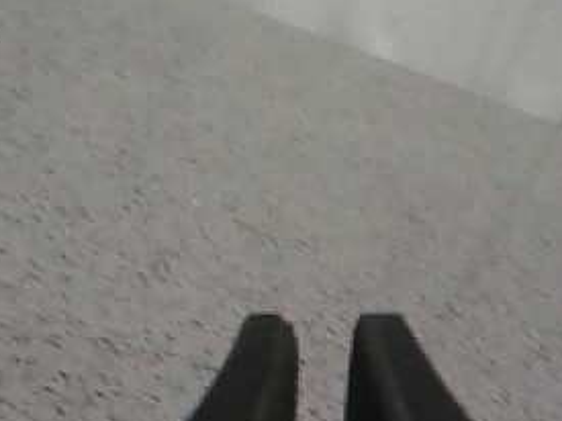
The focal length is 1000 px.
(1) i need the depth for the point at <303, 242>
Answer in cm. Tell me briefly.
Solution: 37.9 centimetres from the camera.
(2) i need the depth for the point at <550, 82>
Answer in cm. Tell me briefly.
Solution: 64.6 centimetres from the camera.
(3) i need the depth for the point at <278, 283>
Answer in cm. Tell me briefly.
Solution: 34.6 centimetres from the camera.
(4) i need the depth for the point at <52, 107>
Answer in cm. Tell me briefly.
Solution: 39.3 centimetres from the camera.
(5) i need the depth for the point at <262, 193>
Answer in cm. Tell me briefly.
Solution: 40.0 centimetres from the camera.
